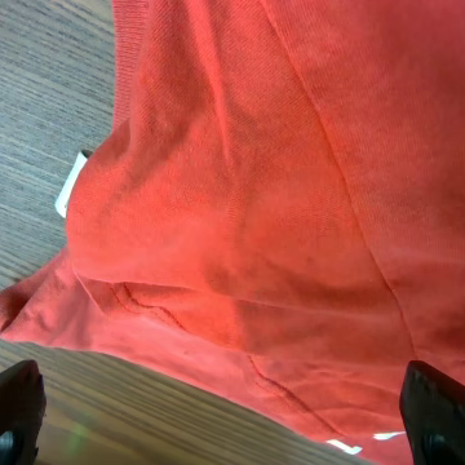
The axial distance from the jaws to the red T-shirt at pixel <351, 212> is 7 cm.
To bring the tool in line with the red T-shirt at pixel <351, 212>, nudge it right.
